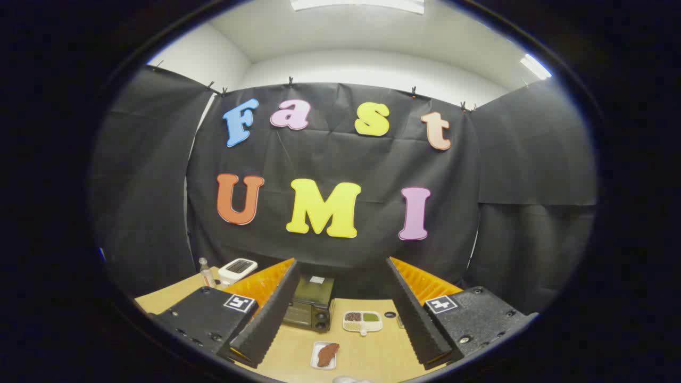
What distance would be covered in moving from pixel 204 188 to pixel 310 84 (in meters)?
1.01

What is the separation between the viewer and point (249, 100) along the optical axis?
857mm

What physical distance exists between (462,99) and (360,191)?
1.18m

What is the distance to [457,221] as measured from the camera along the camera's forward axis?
30.94 inches

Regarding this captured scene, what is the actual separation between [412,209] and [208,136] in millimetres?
1369

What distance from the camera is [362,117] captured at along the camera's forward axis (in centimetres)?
86.5

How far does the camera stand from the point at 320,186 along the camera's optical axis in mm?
843

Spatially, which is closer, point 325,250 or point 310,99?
point 325,250

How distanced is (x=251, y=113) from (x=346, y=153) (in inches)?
27.77

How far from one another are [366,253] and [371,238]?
89 millimetres

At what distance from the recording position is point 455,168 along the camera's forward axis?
81.8cm

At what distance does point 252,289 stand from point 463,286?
1.14 meters

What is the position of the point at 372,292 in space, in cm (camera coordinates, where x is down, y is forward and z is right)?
(60.3, 75.7, 14.5)

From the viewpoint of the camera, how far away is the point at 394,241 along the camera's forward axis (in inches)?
30.90

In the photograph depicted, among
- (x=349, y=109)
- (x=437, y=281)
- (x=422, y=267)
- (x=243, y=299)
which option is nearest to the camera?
(x=243, y=299)

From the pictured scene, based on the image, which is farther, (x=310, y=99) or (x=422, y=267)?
(x=310, y=99)

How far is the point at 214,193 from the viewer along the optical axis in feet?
2.57

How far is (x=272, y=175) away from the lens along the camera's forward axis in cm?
83.5

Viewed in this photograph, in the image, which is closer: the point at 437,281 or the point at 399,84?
the point at 437,281

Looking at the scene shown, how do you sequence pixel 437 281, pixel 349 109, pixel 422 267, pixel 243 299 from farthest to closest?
pixel 349 109 > pixel 422 267 > pixel 437 281 > pixel 243 299

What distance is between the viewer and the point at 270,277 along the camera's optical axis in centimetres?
10.2

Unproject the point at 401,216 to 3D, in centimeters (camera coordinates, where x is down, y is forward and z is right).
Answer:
(12.7, 79.7, 27.2)

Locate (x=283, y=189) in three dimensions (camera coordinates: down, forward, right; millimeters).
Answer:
(-25, 833, -315)
